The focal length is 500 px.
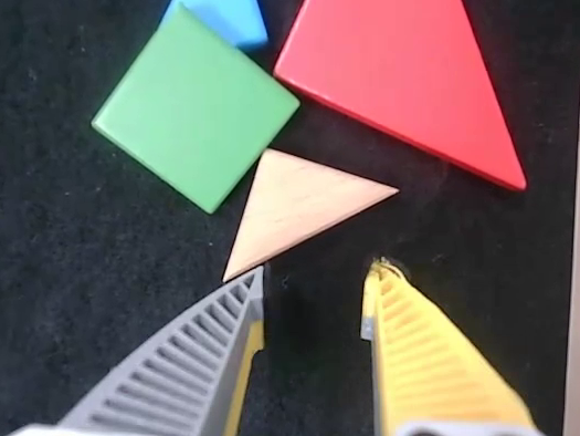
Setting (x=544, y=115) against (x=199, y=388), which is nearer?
(x=199, y=388)

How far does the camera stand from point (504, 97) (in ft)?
0.424

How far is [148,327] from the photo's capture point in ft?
0.437

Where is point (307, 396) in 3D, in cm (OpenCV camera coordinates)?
(0.5, 4.7, 13.4)

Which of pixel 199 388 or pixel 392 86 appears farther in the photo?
pixel 392 86

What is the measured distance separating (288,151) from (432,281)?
5.1 cm

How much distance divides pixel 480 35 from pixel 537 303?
0.071 m

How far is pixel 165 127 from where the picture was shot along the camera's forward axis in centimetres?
11.9

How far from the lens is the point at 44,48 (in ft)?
0.425

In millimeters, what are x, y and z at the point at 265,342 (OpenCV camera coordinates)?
(-6, 33, 133)

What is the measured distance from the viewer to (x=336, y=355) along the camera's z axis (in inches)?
5.25

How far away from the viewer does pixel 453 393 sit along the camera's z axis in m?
0.087

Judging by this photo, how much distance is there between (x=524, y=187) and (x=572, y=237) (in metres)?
0.022

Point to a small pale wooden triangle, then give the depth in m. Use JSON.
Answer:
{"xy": [302, 207], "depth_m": 0.123}

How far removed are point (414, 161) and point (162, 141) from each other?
0.209 ft

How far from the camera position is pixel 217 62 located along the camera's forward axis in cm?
11.6

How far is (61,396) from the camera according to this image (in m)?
0.134
